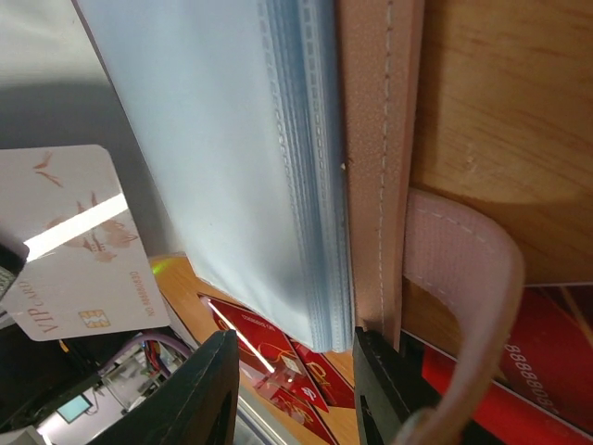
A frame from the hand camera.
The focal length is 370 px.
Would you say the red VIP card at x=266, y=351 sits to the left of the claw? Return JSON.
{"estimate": true}

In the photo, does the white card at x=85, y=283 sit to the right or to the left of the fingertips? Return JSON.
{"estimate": "left"}

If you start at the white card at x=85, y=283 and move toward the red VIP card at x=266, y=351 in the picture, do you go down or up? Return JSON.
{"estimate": "down"}

